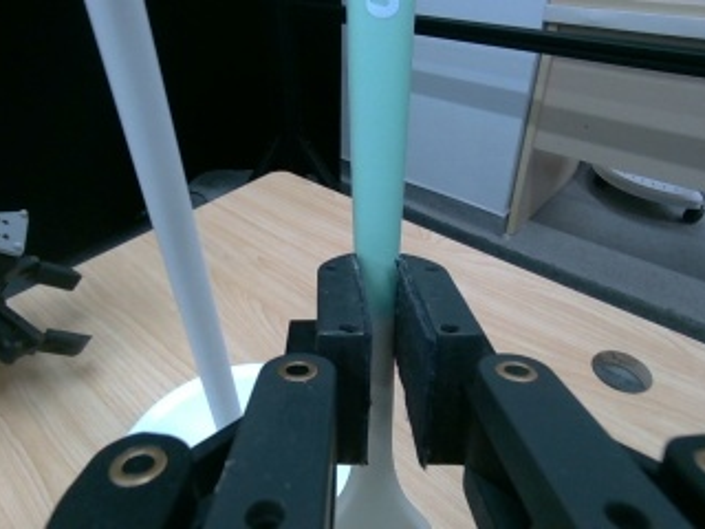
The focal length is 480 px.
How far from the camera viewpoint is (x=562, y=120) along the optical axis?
1.428 m

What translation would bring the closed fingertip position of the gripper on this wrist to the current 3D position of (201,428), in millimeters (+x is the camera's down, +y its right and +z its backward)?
(127, -128, -272)

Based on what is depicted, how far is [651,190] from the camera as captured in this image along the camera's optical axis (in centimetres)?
169.9

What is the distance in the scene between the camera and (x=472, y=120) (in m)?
1.604

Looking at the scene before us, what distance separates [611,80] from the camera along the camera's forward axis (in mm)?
1293

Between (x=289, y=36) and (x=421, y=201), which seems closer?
(x=289, y=36)

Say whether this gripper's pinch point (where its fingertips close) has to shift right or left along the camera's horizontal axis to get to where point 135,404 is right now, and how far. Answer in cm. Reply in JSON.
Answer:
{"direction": "left", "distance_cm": 19.8}

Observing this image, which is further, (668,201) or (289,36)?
(668,201)

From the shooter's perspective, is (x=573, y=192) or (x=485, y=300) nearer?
(x=485, y=300)

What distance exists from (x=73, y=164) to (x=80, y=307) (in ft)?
3.897

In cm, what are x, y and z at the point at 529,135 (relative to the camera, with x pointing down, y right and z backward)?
(-40.5, 55.7, -152.1)

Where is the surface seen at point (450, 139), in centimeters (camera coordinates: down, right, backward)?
(-43.8, 34.4, -169.5)

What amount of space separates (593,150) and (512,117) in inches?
10.17

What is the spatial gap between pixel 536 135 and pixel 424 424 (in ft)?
5.214

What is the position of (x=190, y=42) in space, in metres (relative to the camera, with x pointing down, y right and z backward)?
(-0.790, -0.577, -1.680)

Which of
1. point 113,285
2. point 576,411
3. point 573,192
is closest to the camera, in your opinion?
point 576,411

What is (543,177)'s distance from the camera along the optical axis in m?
1.750

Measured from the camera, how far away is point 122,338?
0.483 meters

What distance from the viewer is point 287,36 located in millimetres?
1428

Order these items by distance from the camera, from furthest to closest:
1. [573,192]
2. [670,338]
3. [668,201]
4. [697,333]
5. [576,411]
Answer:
[573,192] → [668,201] → [697,333] → [670,338] → [576,411]

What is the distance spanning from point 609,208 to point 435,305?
2050 millimetres

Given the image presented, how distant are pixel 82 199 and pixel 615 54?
5.080 ft

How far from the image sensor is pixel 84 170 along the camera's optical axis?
5.000 ft

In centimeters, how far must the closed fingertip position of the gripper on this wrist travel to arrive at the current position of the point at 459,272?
45.9

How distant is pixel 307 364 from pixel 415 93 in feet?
5.773

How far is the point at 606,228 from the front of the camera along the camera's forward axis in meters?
1.766

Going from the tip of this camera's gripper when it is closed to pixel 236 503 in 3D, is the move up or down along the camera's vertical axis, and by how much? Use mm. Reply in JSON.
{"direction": "down", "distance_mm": 18}
